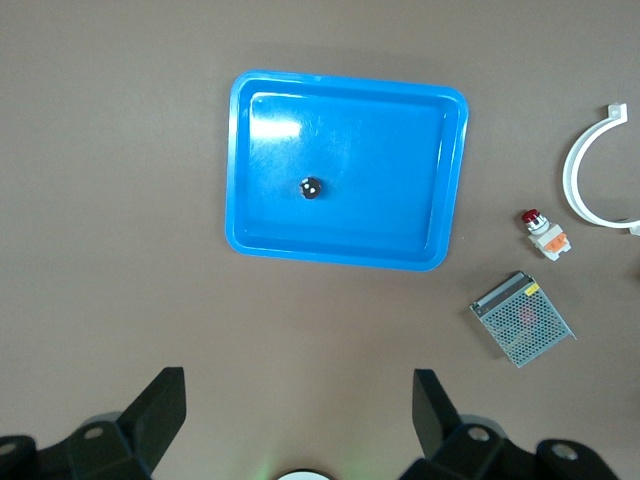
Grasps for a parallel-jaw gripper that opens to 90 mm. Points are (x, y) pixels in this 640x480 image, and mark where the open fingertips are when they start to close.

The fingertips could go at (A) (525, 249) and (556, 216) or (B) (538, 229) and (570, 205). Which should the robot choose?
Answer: A

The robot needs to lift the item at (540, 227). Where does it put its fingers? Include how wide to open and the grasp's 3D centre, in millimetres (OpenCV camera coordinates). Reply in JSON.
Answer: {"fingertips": [[525, 245], [556, 219]], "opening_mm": 60, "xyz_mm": [335, -18, 592]}

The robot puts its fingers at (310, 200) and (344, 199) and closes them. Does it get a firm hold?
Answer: No

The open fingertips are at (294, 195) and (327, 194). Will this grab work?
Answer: Yes

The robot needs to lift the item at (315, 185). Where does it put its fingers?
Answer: [[297, 177], [324, 197]]

